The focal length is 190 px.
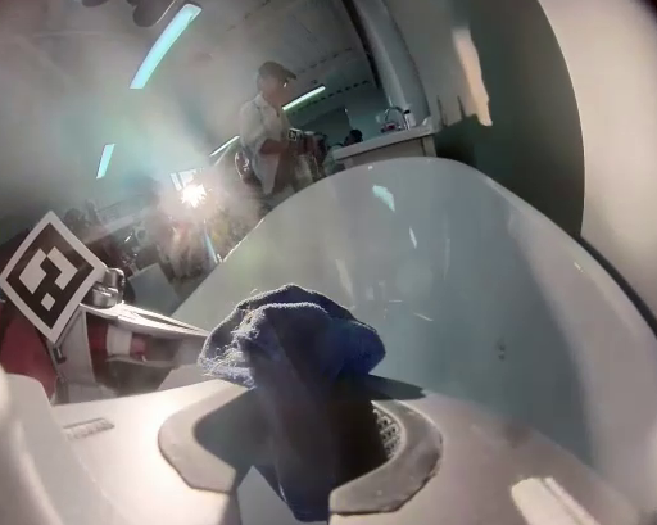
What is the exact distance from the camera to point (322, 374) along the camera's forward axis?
9.0 cm

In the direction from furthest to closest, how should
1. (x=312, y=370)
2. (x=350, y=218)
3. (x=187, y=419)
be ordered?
(x=350, y=218) → (x=312, y=370) → (x=187, y=419)

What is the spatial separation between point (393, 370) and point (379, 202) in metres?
0.597

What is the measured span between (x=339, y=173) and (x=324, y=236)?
0.293 m

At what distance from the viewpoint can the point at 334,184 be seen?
2.670 ft

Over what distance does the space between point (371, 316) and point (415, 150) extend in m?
0.787

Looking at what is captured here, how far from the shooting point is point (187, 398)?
0.185 ft

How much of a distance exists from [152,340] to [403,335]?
66.7cm

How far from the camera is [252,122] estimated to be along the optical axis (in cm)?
103.8

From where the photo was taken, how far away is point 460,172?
19.09 inches

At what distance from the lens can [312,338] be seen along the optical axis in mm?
93

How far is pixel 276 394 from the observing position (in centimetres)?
7.9

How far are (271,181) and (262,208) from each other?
0.285 metres

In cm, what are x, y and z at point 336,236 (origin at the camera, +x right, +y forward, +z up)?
(3.5, 79.3, 10.6)

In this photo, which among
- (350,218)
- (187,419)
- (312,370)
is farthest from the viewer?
(350,218)

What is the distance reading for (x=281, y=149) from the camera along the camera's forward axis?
108.9cm

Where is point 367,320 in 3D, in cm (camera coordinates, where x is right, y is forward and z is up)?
(15.5, 73.3, -22.4)

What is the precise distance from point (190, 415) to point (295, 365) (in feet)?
0.169

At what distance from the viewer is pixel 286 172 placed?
3.915 feet

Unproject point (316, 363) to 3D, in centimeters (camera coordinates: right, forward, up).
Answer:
(-0.6, 9.1, -5.2)

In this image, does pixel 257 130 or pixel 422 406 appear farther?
pixel 257 130

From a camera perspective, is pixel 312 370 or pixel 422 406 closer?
pixel 422 406

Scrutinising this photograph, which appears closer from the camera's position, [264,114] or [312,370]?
[312,370]
